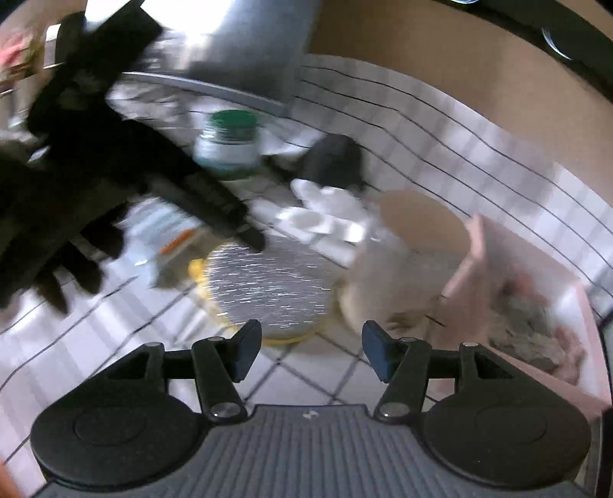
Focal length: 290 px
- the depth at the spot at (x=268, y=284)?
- 21.6 cm.
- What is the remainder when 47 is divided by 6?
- The remainder when 47 is divided by 6 is 5.
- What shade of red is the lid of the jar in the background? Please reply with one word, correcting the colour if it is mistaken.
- Green
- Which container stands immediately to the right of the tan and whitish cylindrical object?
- A pale pink, open-topped container stands next to the cylindrical object.
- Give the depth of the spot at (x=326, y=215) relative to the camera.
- 28.8 cm.
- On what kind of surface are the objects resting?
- White fabric with dark grid lines
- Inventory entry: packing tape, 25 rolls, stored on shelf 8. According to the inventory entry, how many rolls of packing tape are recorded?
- 25 rolls
